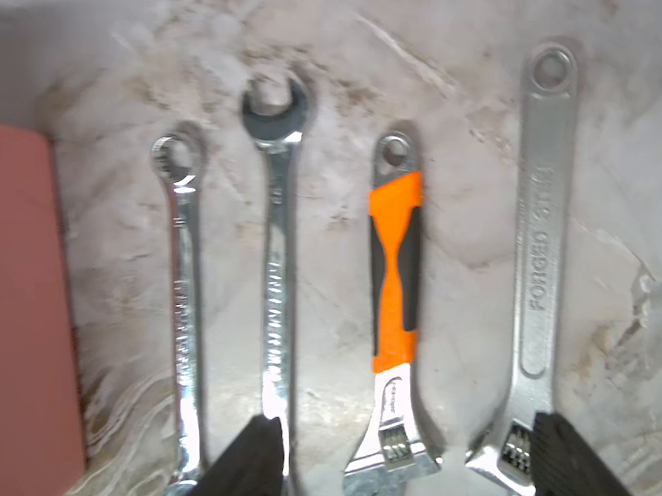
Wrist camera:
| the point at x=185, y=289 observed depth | 0.281 metres |
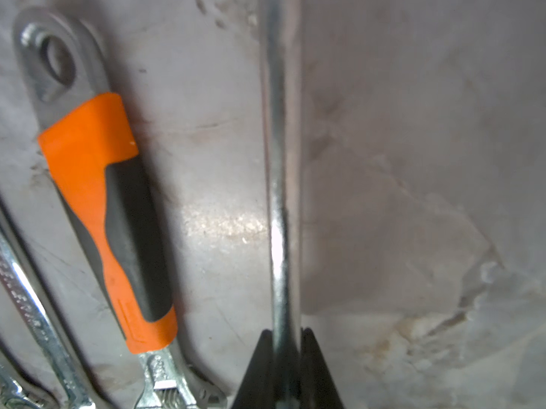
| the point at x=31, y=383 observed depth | 0.188 metres |
